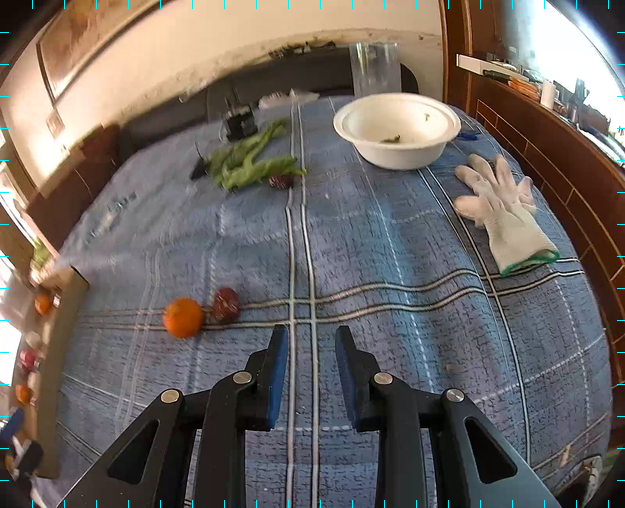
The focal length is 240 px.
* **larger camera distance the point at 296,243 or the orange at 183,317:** The point at 296,243.
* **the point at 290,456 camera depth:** 109 millimeters.
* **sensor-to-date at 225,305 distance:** 167 millimeters.
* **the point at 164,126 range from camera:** 1039 millimeters.
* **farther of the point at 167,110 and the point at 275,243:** The point at 167,110.
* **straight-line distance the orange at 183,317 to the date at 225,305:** 35 millimeters.
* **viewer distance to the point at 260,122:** 403 millimeters.
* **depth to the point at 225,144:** 381 millimeters.
